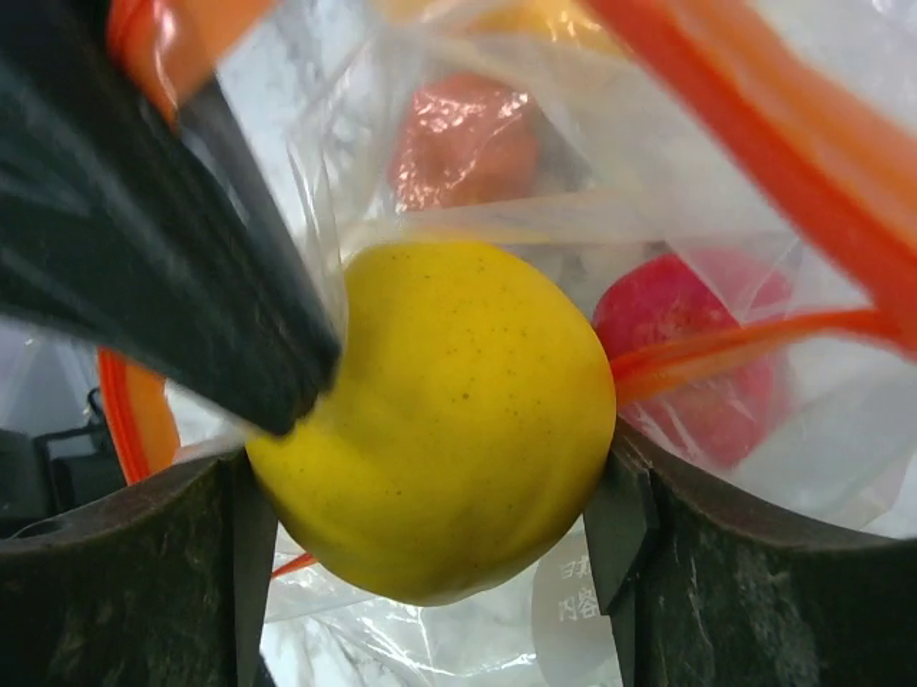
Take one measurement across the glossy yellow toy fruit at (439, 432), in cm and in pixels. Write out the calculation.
Real span ~ 7.1 cm
Opposite edges: (351, 585), (534, 269)
Span in pixels = sqrt((534 - 351)**2 + (585 - 269)**2) = 365 px
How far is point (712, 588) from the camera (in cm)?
7.0
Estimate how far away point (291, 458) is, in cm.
9.9
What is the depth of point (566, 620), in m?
0.278
